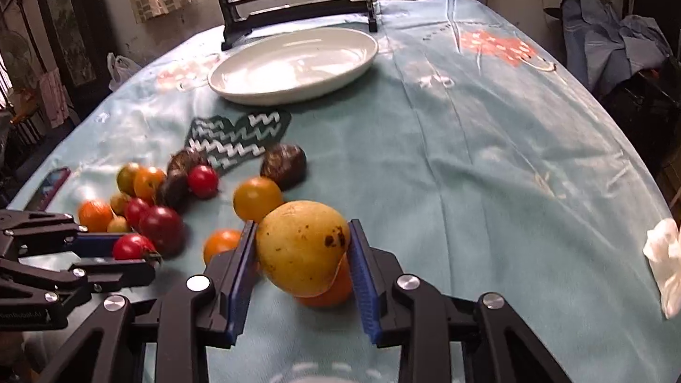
Pulled directly away from the camera, would the yellow fruit located at x=301, y=239 lead the way ahead of the red tomato located at x=201, y=180?
Answer: No.
Looking from the camera, where would a wedge on the orange located at x=340, y=291 stop it from drifting sideways into the red tomato located at x=201, y=180, right or left?
Answer: Left.
Imagine arms parked at each side of the frame. Which arm, left or right, would need to stretch more to reach the red tomato located at x=201, y=180?
Answer: Right.
For which would a laser rangefinder at the camera measure a longer light flight time: the orange located at x=340, y=291 or the yellow fruit located at x=301, y=239?
Answer: The orange.
Imagine walking toward the camera from a point far beyond both objects along its line of sight. Which would you reach second, the orange located at x=340, y=291 or the red tomato located at x=201, y=180?
Answer: The orange.
